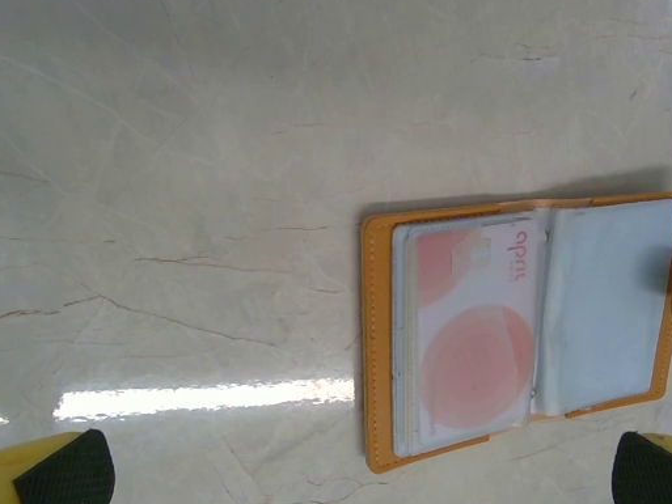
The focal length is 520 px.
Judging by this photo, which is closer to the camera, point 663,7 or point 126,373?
point 126,373

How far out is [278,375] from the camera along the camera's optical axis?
186 millimetres

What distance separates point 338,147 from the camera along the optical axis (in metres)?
0.174

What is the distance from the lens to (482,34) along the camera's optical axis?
18.3 centimetres

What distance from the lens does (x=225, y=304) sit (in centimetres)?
17.3

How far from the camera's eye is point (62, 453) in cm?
8.0

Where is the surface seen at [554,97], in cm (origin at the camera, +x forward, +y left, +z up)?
(20.0, -8.6, 6.1)

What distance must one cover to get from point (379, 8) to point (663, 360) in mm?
207

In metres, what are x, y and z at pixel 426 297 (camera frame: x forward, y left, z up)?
(0.188, -0.033, -0.017)

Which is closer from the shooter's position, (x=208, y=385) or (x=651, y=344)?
(x=208, y=385)

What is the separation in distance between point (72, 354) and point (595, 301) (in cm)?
19.9

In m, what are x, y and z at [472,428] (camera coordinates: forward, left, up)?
(0.209, -0.057, -0.074)

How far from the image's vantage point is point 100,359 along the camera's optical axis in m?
0.163

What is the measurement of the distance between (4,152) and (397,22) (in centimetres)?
12.4

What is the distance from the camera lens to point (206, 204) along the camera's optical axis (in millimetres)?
164

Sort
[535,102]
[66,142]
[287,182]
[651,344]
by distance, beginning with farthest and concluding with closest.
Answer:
[651,344], [535,102], [287,182], [66,142]

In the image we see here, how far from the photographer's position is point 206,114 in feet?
0.518

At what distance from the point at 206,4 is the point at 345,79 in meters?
0.047

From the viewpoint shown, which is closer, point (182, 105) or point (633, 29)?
point (182, 105)

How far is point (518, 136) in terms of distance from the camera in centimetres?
19.8

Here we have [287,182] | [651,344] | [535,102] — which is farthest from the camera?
[651,344]

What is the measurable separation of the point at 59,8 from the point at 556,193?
18.4 centimetres

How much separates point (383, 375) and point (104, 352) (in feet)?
0.317
